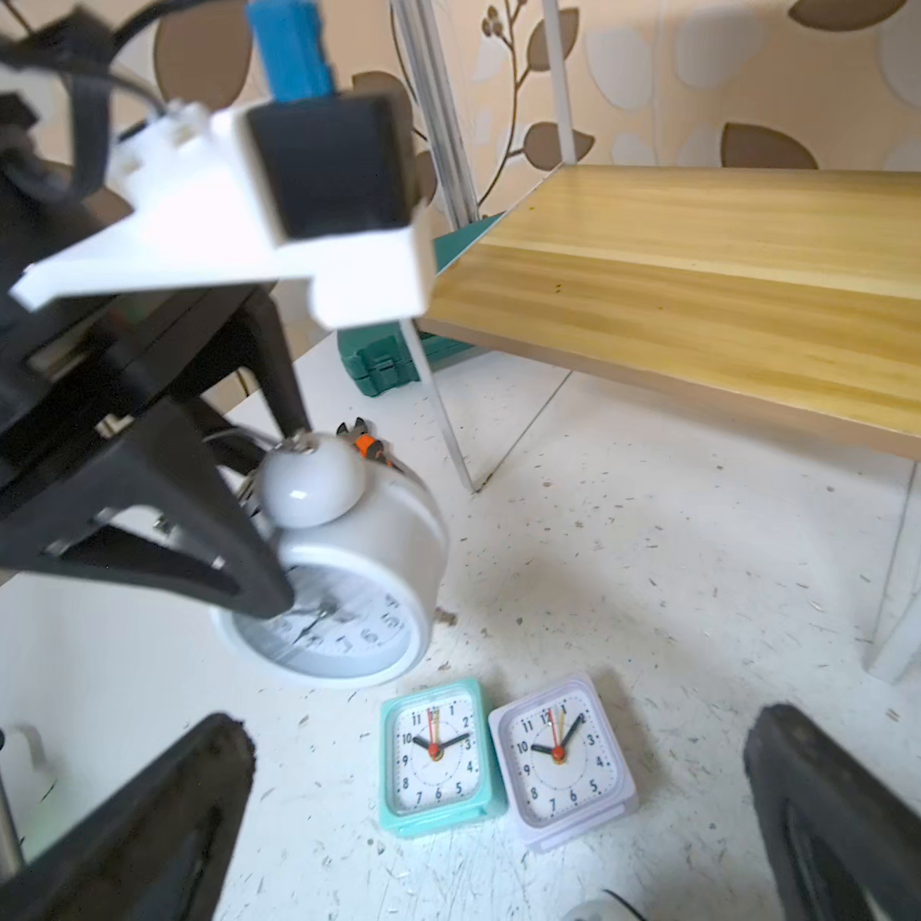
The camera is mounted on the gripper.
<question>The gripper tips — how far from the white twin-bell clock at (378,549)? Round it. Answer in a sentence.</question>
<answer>The gap between the jaw tips and the white twin-bell clock at (378,549) is about 9 centimeters.</answer>
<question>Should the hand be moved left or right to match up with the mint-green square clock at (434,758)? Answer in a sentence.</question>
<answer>In the photo, the mint-green square clock at (434,758) is found to the left of the gripper.</answer>
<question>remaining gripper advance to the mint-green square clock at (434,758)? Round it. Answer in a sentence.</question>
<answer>Along the tool axis, the mint-green square clock at (434,758) sits beyond the tool tip by 12 centimeters.</answer>
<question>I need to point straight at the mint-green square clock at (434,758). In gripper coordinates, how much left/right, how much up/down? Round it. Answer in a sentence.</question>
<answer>In the tool frame, pointing the fingers straight at the mint-green square clock at (434,758) calls for a shift of 3 centimeters to the left and 17 centimeters down.</answer>
